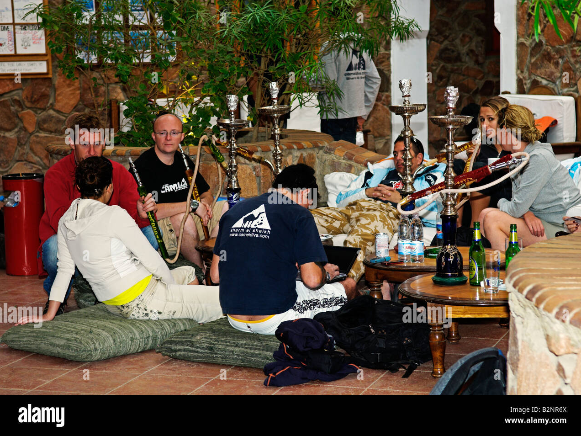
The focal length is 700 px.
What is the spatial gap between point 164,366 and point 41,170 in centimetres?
531

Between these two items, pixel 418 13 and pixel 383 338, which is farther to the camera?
pixel 418 13

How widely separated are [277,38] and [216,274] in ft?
9.72

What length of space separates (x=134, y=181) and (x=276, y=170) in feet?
3.41

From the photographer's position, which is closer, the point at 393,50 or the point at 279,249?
the point at 279,249

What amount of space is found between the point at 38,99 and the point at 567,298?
7.45 meters

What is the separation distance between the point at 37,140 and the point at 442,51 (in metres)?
5.75

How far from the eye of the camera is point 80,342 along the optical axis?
11.7 ft

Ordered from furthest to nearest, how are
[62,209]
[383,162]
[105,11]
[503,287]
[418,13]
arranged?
[418,13]
[105,11]
[383,162]
[62,209]
[503,287]

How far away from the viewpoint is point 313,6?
6.37 m

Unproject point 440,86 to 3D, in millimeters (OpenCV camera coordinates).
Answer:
(2185, -1925, 10174)

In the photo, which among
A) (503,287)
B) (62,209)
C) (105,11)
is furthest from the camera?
(105,11)

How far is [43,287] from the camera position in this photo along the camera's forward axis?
189 inches

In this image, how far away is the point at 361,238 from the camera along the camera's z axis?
4.79 meters

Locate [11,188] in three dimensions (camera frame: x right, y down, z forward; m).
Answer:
(-2.21, -0.23, 5.53)

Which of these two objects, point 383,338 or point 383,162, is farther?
point 383,162

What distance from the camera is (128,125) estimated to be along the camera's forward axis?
7669mm

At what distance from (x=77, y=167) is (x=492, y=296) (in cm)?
228

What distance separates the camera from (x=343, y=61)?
7.17m

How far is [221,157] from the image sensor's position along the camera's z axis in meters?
4.99

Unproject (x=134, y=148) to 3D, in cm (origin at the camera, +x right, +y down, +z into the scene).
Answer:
(-128, -57, 573)

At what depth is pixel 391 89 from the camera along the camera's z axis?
27.5 feet

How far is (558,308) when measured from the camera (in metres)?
1.63
